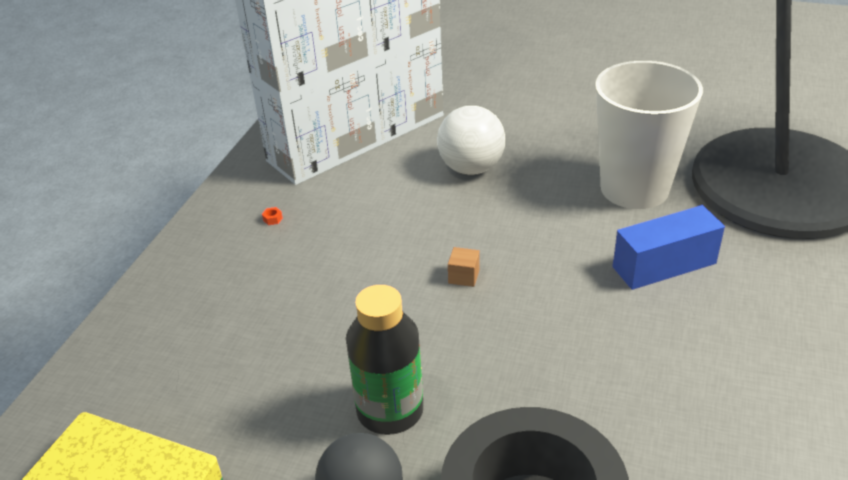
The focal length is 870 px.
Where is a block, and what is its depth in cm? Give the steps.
Pixel: (463, 266)
Edge pixels: (461, 284), (465, 248)
Span in the image = √((465 − 461)² + (284 − 248)²) = 36 px
Physical span ≈ 3.0 cm
Depth = focal length × physical span / span in the image = 870 × 3.0 / 36 = 72.5 cm
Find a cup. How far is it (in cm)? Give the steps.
Pixel: (643, 136)
Edge pixels: (649, 61), (649, 207)
Span in the image = 207 − 61 = 146 px
Physical span ≈ 13.4 cm
Depth = focal length × physical span / span in the image = 870 × 13.4 / 146 = 79.8 cm
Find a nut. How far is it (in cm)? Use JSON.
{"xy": [272, 216], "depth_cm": 81.2}
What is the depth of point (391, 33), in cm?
84.7
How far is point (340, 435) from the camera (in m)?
0.62
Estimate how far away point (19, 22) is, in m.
2.69
